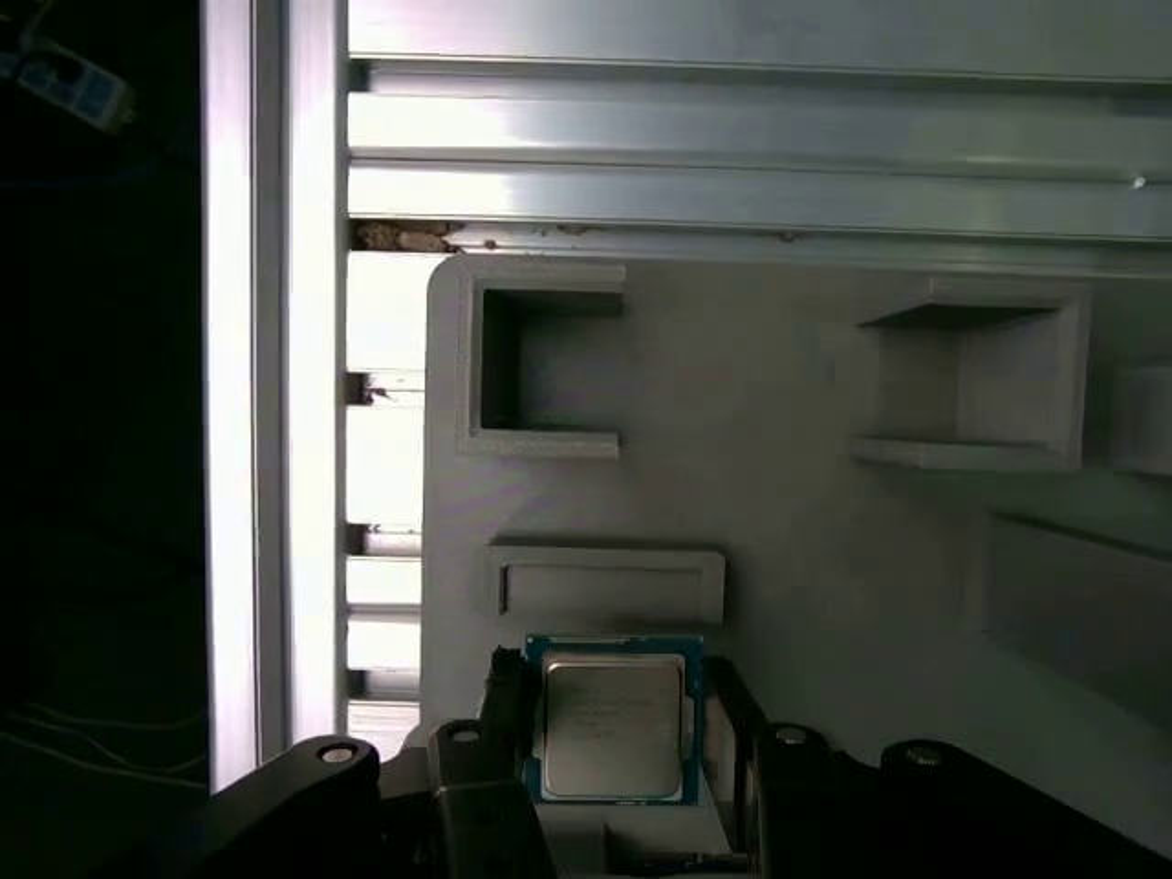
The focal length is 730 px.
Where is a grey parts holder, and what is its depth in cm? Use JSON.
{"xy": [506, 293], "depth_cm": 14.8}
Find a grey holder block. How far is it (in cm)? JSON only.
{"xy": [982, 356], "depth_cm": 17.1}
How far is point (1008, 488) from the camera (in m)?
0.184
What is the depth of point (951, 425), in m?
0.183
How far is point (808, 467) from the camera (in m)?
0.183
